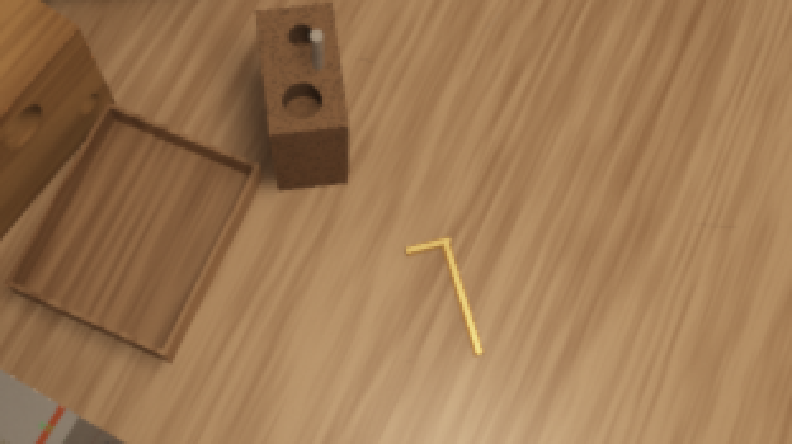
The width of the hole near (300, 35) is 12 millimeters.
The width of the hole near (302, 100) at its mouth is 19 millimeters.
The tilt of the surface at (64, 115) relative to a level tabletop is 90 degrees.
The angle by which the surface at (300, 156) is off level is 90 degrees.
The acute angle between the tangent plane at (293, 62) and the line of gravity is 90 degrees.
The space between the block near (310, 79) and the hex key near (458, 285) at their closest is 46 millimeters.
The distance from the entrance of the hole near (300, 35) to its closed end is 17 millimeters.
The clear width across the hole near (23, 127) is 26 millimeters.
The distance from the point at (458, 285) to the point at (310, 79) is 132 millimeters.
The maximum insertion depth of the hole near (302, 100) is 16 millimeters.
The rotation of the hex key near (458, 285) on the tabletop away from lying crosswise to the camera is 75 degrees.
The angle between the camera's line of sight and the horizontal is 72 degrees.
